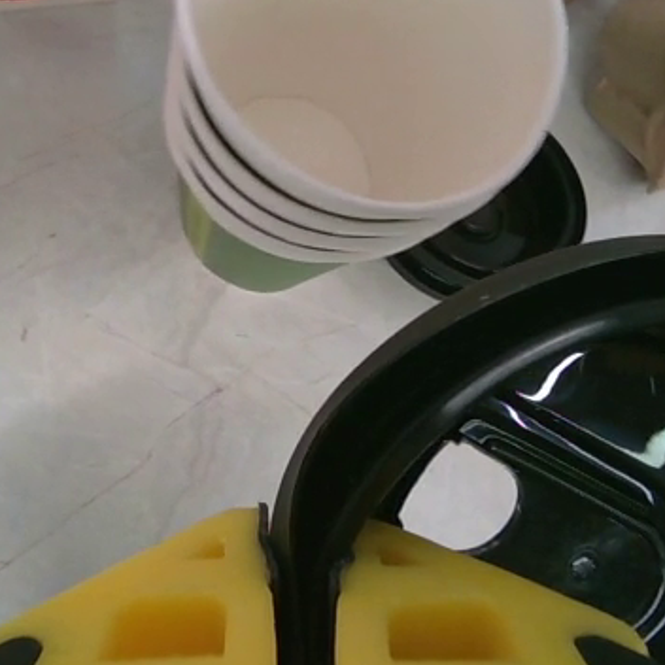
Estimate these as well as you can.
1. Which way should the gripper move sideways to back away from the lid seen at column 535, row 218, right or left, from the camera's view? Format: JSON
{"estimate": "left"}
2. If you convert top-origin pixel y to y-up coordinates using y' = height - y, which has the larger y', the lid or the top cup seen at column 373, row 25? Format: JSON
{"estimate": "the top cup"}
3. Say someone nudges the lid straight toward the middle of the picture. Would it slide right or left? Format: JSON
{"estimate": "left"}
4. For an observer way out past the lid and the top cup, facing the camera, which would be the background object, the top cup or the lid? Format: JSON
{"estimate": "the top cup"}
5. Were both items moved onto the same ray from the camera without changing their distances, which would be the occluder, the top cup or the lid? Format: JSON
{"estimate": "the top cup"}
